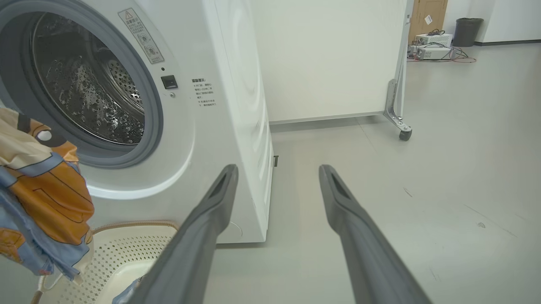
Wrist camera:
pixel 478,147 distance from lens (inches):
33
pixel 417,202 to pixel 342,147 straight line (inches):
17
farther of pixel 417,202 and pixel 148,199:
pixel 417,202
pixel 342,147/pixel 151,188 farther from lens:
pixel 342,147
